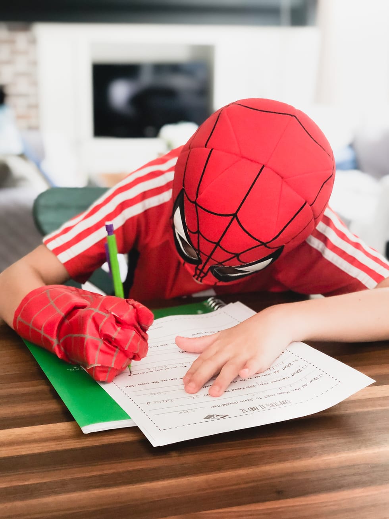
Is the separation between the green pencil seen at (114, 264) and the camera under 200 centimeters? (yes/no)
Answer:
Yes
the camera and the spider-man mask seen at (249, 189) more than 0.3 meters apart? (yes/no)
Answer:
Yes
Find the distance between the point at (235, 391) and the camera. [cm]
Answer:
73.8 centimeters
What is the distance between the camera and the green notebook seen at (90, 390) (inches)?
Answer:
28.9 inches
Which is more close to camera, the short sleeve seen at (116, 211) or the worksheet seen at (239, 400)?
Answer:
The worksheet
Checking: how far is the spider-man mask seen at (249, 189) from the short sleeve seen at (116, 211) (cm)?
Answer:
28.1 centimeters
